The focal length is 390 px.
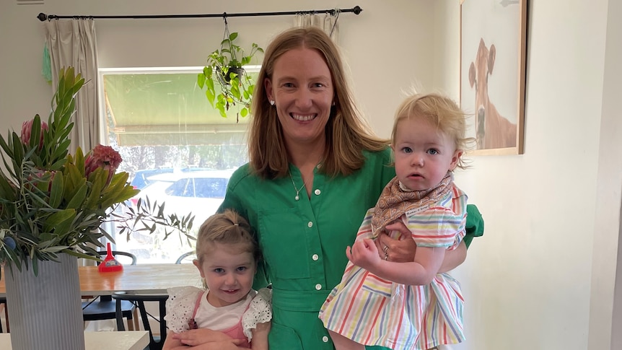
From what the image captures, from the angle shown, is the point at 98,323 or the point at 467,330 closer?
the point at 467,330

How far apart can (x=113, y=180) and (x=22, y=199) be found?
0.52ft

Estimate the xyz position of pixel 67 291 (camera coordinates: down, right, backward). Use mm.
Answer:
(244, -511, -818)

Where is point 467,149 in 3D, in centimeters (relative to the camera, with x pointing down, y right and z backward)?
(-7, 41, -102)

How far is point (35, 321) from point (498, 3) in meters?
2.04

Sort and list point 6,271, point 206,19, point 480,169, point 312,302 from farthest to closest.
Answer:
point 206,19 > point 480,169 > point 312,302 > point 6,271

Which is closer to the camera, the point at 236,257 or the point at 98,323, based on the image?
the point at 236,257

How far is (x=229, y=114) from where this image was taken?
12.2 feet

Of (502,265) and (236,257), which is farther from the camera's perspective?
(502,265)

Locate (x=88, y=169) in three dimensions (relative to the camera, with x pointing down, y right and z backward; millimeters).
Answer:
(-12, -463, -811)

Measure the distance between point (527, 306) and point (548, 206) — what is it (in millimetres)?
414

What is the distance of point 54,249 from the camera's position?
71 centimetres

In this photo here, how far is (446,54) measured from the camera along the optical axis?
3.00 metres

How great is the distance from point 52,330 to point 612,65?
1283mm

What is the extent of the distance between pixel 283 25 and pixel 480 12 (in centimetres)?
177

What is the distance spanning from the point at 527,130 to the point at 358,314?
1.00 meters

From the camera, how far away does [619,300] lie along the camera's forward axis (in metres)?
0.84

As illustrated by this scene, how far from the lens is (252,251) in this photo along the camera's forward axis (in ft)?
3.88

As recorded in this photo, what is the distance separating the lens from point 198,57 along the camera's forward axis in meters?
3.45

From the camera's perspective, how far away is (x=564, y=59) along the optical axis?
3.92 ft

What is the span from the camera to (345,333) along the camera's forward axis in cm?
99

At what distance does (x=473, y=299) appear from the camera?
7.13 feet

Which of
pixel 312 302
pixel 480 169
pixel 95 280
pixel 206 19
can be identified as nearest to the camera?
pixel 312 302
